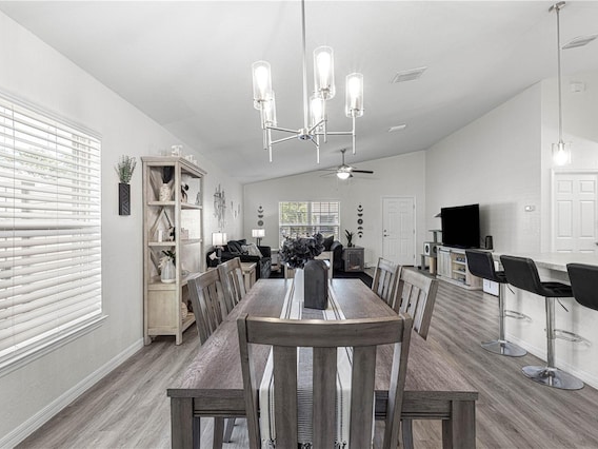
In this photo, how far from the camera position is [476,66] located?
12.2 ft

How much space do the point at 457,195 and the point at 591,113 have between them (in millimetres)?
2815

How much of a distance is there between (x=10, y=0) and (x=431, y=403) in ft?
8.84

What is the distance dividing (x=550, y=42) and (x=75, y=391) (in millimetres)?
5607

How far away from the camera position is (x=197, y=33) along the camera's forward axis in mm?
2077

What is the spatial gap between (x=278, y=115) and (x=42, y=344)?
313cm

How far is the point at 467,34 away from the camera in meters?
2.90

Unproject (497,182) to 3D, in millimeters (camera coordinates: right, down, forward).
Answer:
(3561, -745, 5655)

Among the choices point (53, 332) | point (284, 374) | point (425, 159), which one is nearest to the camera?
point (284, 374)

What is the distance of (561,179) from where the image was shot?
15.3ft

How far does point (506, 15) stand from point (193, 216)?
390 centimetres

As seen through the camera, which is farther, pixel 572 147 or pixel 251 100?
pixel 572 147

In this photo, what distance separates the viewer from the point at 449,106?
5.18m

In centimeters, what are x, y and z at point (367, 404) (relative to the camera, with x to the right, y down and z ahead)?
(19, 50, 87)

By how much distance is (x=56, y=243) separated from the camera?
215 centimetres

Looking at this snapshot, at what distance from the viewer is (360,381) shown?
847 millimetres

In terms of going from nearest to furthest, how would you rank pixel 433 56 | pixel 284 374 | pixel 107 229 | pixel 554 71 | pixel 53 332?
pixel 284 374
pixel 53 332
pixel 107 229
pixel 433 56
pixel 554 71

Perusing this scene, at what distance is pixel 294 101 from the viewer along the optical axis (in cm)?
351

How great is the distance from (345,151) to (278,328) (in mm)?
7000

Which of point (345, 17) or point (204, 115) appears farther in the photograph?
point (204, 115)

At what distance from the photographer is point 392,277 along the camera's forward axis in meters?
2.23

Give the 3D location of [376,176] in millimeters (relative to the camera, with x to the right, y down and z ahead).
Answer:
(2277, -1409, 9243)
